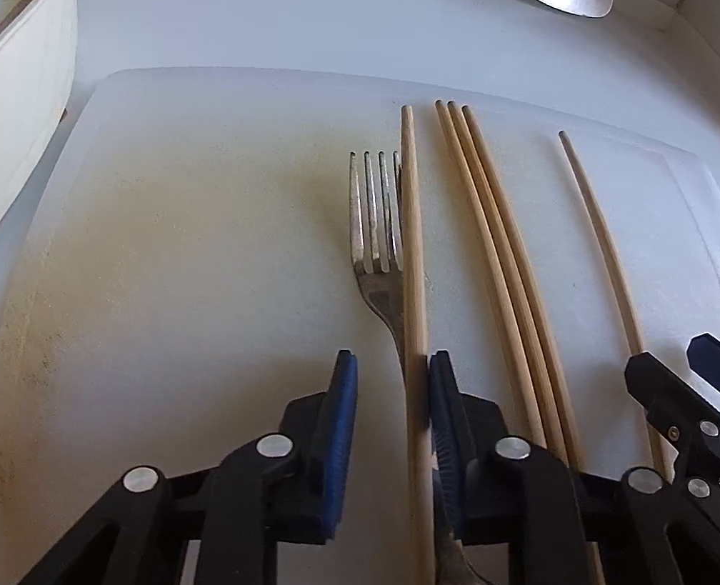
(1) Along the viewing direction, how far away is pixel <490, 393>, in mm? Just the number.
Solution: 140
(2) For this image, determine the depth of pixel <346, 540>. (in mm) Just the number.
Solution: 114
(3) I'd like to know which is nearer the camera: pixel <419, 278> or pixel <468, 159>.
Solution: pixel <419, 278>
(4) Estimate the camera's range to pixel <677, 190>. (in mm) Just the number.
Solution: 215
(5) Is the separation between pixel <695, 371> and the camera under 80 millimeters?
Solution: no
